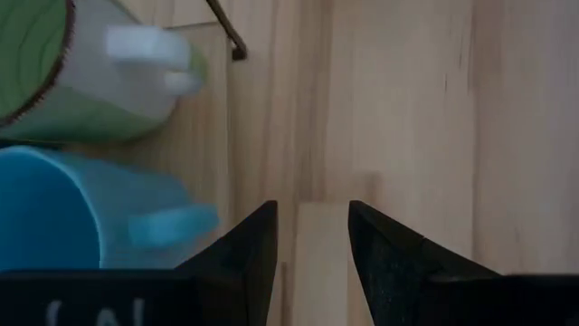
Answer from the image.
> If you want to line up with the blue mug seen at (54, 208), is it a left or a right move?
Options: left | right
left
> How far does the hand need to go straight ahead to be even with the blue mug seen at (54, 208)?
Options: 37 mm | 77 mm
37 mm
